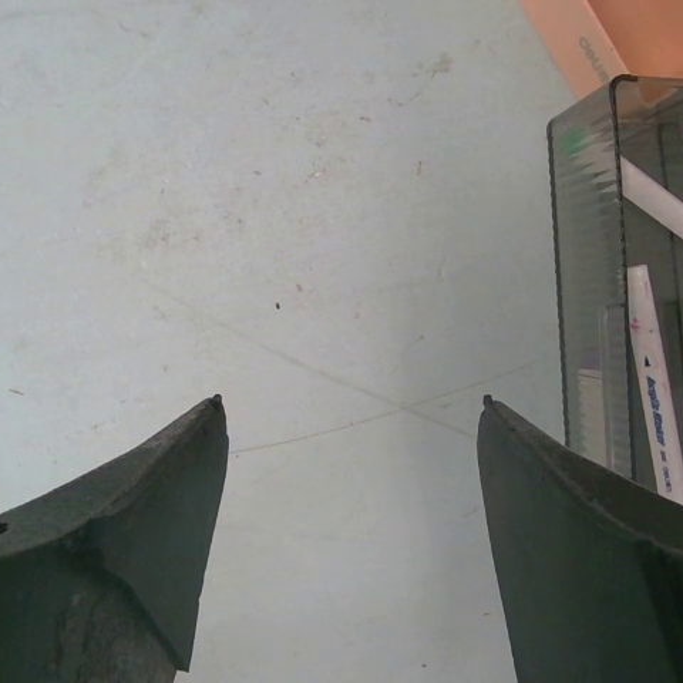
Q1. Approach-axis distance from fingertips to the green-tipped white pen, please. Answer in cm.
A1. 14.2

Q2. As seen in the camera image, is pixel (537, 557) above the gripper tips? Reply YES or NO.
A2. NO.

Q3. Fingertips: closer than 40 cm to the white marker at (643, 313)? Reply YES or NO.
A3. YES.

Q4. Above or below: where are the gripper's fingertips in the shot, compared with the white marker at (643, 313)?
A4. Below.

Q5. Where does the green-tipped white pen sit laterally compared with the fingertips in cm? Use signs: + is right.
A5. 13.2

